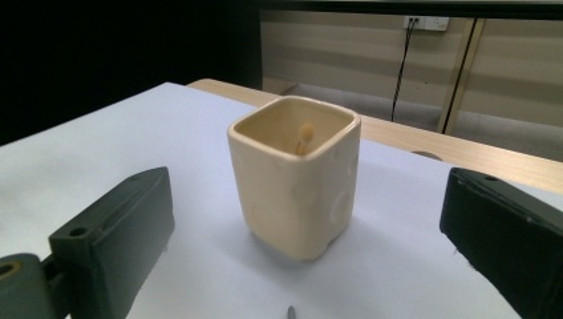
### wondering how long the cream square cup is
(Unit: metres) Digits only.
0.138

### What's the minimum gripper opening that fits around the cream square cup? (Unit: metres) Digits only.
0.097

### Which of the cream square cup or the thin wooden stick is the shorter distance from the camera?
cream square cup

